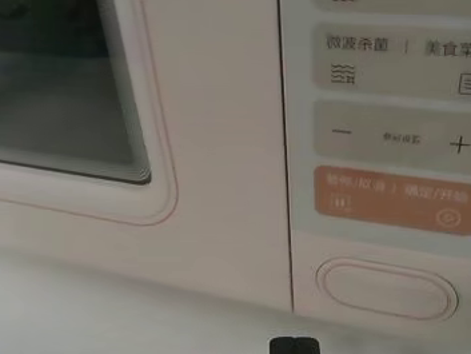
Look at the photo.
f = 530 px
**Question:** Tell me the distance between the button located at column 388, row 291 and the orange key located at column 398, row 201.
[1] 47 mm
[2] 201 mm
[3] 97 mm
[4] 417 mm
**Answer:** 1

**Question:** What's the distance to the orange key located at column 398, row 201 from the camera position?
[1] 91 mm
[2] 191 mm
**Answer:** 2

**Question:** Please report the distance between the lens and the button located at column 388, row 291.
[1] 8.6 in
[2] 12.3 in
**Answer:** 1

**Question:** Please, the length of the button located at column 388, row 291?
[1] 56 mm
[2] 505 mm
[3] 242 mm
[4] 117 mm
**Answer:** 1

